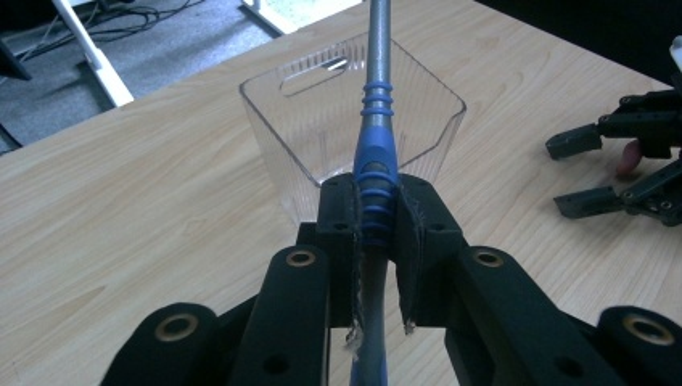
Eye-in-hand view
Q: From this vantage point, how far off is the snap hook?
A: Not in view.
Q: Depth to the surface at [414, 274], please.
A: Around 0.080m.
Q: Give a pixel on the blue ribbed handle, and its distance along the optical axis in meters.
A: [375, 172], 0.103m
